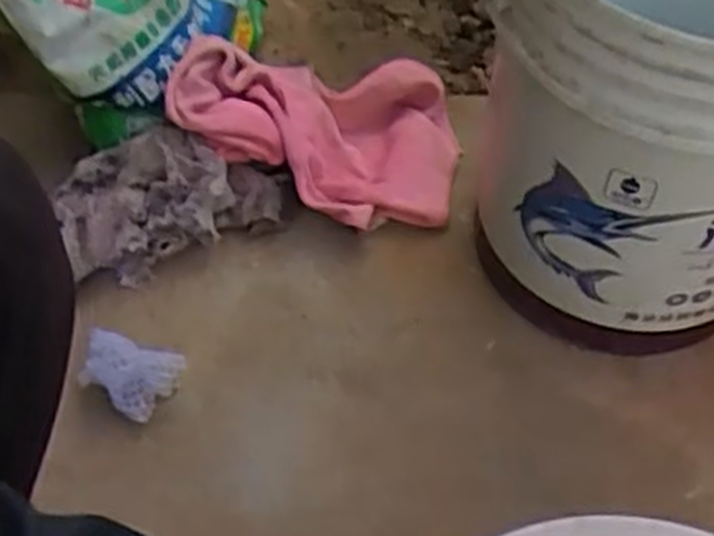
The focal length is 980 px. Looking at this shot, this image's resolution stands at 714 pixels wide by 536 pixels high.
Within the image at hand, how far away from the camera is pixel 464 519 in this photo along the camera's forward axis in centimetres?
77.5

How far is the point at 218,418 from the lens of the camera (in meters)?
0.838

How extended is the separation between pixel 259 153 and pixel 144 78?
135mm

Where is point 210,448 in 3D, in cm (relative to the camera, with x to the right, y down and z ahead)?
(-12.2, 15.1, 82.0)

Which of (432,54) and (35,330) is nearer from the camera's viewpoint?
(35,330)

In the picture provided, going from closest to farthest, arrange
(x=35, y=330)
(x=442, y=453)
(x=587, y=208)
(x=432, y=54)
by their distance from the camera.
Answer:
(x=35, y=330) → (x=587, y=208) → (x=442, y=453) → (x=432, y=54)

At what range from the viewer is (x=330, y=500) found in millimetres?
795

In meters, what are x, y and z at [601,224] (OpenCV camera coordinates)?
(0.185, -0.033, 0.736)

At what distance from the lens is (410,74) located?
103.9cm

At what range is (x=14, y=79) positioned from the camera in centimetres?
114.3

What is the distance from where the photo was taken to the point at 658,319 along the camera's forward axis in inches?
32.19

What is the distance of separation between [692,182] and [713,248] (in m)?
0.090

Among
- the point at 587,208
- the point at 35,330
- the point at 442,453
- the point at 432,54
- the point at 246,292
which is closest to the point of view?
the point at 35,330

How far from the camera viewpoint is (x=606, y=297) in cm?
81.1

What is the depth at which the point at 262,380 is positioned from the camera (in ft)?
2.842

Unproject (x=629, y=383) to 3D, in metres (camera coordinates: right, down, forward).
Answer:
(0.240, 0.102, 0.855)

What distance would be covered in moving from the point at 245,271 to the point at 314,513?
255 millimetres

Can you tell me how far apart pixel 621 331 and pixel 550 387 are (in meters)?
0.079

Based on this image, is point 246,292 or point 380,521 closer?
point 380,521

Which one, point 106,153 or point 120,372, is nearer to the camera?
point 120,372

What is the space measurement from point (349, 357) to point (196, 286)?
16.2cm

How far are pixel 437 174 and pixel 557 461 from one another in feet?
1.092

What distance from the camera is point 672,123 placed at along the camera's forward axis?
0.628 metres
